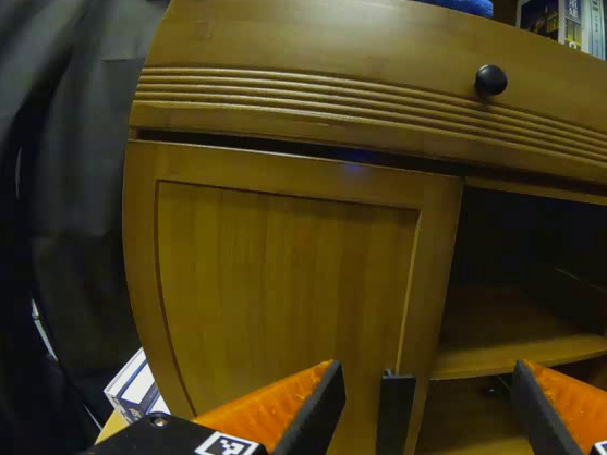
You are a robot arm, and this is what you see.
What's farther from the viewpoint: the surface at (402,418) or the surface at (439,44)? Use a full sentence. Checking the surface at (402,418) against the surface at (439,44), the farther from the camera turns out to be the surface at (402,418).
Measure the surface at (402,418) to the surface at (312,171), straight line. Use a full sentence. The vector from the surface at (402,418) to the surface at (312,171) has a length of 25.4 cm.
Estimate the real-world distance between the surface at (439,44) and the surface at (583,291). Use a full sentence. In the real scene, the surface at (439,44) and the surface at (583,291) are separated by 42.7 cm, point to point.
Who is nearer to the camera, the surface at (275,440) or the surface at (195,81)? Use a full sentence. Of the surface at (275,440) and the surface at (195,81), the shallower in depth is the surface at (275,440).
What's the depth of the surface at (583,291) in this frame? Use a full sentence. The distance between the lens and the surface at (583,291) is 36.8 cm.
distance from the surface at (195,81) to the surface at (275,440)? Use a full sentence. Between the surface at (195,81) and the surface at (275,440), the distance is 25.3 cm.
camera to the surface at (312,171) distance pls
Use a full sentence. The surface at (312,171) appears at a camera distance of 24.6 cm.
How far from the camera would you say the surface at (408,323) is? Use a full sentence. The surface at (408,323) lies at roughly 27.5 cm from the camera.
